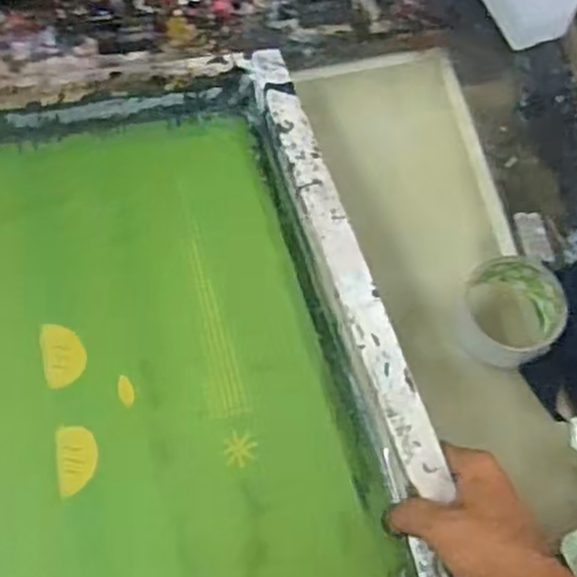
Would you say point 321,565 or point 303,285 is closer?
point 321,565

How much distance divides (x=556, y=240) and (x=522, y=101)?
153 millimetres

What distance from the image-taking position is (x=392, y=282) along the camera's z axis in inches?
27.10

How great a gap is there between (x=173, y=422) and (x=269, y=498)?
0.09 metres

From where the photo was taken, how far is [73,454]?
52.9 centimetres

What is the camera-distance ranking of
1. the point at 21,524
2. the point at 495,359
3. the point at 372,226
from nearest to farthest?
the point at 21,524, the point at 495,359, the point at 372,226

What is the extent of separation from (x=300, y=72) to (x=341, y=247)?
257mm

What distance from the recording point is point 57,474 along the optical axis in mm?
521

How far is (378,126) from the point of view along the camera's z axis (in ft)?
2.52

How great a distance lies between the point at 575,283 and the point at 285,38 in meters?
0.37

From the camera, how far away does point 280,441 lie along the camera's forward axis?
54.6 cm

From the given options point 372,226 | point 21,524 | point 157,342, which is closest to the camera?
point 21,524

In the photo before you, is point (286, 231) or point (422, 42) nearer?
point (286, 231)

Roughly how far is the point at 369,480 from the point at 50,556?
0.733 ft

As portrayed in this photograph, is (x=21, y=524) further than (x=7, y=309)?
No

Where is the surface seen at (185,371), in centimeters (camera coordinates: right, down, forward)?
(-7.8, 6.3, 56.4)

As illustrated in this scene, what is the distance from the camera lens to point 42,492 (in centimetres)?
51.4

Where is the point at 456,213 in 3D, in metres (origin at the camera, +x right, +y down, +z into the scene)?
(0.163, -0.073, 0.717)

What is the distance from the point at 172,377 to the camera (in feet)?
1.84

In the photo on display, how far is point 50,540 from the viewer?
0.50 metres

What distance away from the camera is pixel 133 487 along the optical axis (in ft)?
1.70

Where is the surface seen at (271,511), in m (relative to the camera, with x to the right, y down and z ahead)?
(-0.012, 0.156, 0.520)

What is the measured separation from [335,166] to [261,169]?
0.10 m
